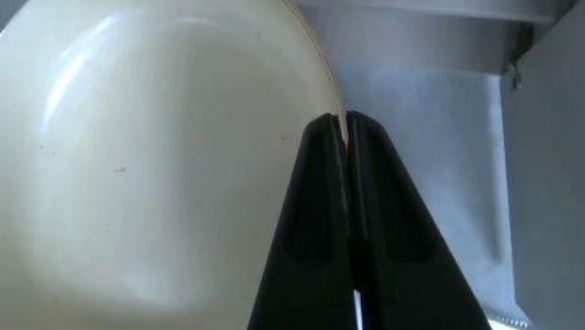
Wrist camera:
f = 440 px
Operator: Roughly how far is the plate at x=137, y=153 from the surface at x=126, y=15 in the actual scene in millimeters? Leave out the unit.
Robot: 56
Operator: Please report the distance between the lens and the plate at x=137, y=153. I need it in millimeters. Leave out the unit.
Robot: 187
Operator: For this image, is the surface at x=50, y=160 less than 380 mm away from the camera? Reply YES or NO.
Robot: YES
